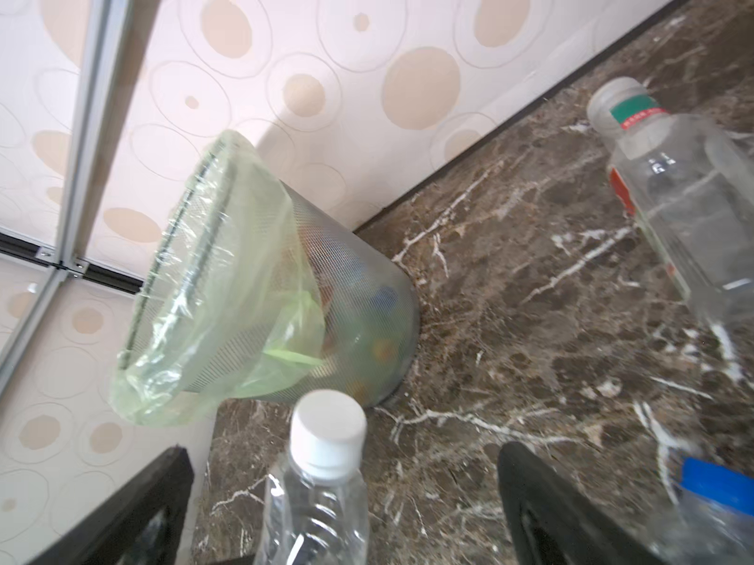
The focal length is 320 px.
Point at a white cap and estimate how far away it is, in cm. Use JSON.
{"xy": [328, 416], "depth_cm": 13.3}
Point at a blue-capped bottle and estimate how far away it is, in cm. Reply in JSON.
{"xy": [708, 532], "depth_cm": 19.3}
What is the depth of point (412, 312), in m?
0.402
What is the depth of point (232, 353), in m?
0.249
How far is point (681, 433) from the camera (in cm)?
21.4
